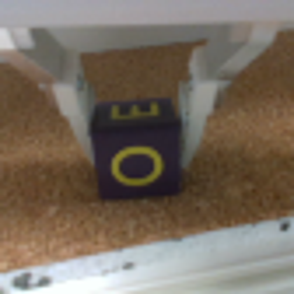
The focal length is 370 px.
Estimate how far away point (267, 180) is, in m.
0.17
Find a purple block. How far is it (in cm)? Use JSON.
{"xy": [134, 145], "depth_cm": 15.6}
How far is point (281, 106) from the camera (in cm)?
24.1
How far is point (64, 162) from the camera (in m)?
0.20
